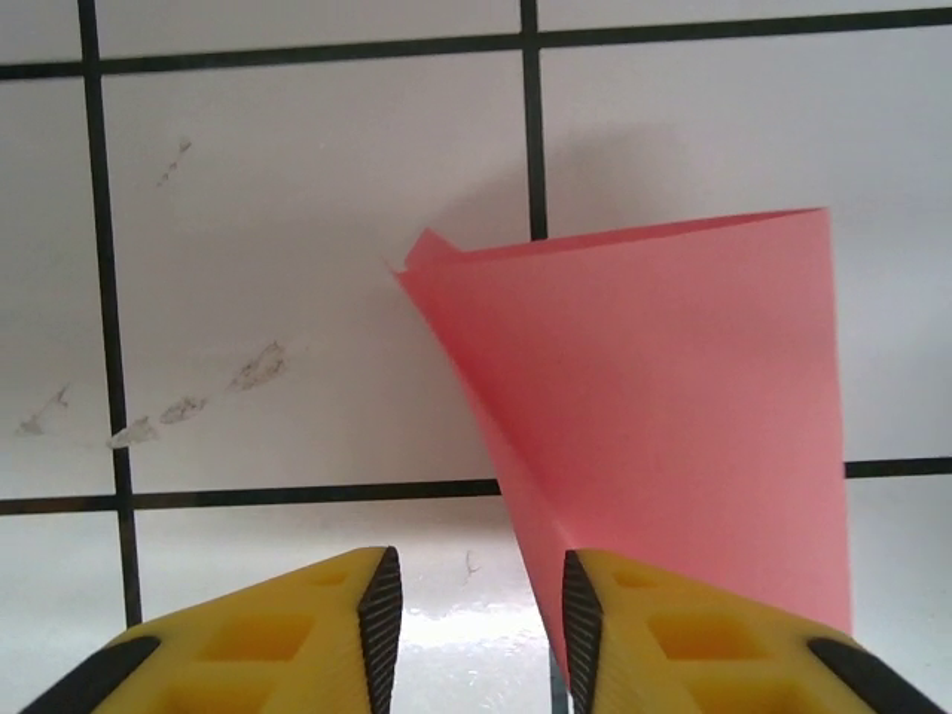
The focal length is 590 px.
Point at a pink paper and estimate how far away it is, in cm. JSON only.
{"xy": [646, 371], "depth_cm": 12.8}
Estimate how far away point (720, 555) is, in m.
0.129
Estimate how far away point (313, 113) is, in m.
0.132
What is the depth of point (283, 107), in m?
0.132
